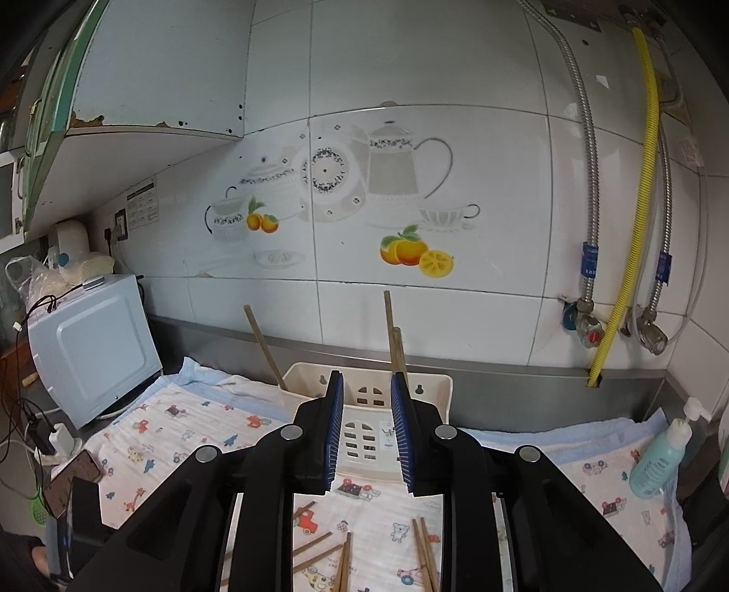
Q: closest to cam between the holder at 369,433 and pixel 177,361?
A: The holder at 369,433.
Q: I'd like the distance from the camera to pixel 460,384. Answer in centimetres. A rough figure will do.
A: 39 centimetres.
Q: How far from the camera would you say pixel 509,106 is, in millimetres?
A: 251 millimetres.
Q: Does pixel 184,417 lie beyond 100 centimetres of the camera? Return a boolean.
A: False
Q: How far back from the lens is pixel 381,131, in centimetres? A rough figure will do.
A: 32 centimetres.
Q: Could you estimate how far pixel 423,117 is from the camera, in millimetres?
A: 292 millimetres.
